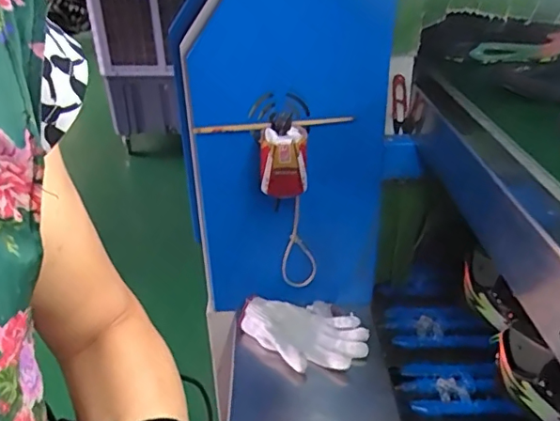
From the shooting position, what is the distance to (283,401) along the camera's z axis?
2.651 feet

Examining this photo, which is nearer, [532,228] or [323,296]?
[532,228]

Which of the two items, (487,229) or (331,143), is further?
(331,143)

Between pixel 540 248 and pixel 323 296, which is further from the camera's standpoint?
pixel 323 296

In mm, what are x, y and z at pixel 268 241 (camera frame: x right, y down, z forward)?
(-19, 52, 882)

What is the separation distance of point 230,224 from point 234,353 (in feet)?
0.69

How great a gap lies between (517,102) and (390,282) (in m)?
0.42

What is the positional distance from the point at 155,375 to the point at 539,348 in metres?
0.56

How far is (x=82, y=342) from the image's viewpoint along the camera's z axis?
0.37 metres

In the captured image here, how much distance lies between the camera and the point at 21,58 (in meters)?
0.23

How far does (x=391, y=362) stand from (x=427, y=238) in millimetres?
228

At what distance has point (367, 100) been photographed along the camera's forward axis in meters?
0.83

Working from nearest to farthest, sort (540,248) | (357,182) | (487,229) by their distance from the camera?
(540,248) < (487,229) < (357,182)

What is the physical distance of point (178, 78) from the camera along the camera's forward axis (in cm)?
79.5

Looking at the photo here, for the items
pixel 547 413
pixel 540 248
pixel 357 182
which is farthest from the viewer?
pixel 357 182

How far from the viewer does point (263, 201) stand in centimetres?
86.3

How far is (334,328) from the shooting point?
855 mm

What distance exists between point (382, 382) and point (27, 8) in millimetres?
713

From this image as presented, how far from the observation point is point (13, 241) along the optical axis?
0.25 meters

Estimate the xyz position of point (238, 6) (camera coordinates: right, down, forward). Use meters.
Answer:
(-0.076, -0.370, 0.965)

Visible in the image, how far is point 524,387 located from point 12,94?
729 mm

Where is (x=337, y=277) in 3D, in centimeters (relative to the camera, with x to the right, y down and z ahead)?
(9.8, 11.4, 90.7)

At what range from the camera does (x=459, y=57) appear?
2.799 ft
